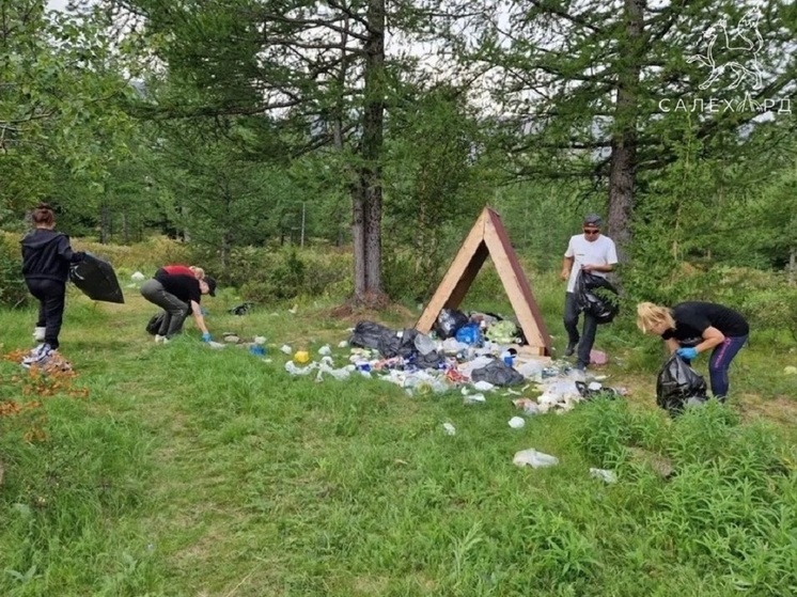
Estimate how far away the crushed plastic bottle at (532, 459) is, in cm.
333.0
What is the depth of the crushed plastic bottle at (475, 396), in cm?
458.6
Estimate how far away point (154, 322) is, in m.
6.773
